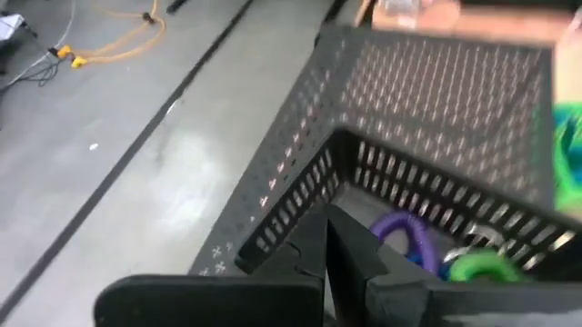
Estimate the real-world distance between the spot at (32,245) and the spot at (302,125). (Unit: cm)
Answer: 164 cm.
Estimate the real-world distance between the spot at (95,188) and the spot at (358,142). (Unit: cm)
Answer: 161 cm.
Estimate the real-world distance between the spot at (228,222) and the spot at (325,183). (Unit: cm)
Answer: 10 cm.
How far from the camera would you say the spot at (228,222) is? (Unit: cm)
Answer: 27 cm.
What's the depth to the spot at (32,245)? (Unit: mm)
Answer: 1345 mm.
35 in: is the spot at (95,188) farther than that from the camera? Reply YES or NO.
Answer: YES.
